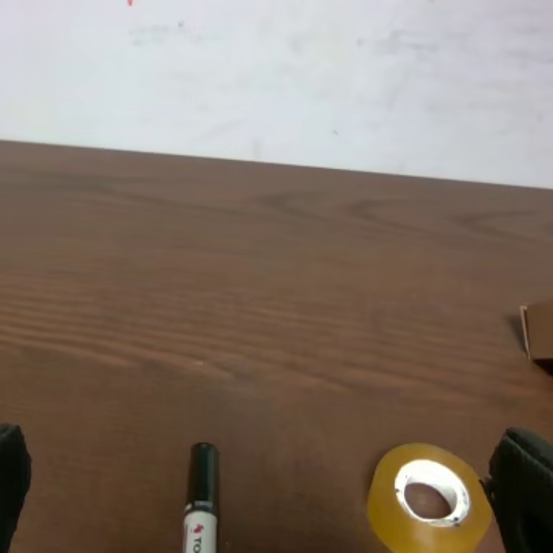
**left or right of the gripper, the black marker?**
left

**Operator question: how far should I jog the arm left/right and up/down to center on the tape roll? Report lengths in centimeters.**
right: 8.2 centimeters, then down: 12.3 centimeters

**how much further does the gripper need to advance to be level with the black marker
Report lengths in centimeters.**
10.6 centimeters

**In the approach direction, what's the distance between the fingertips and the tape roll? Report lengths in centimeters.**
11.4 centimeters

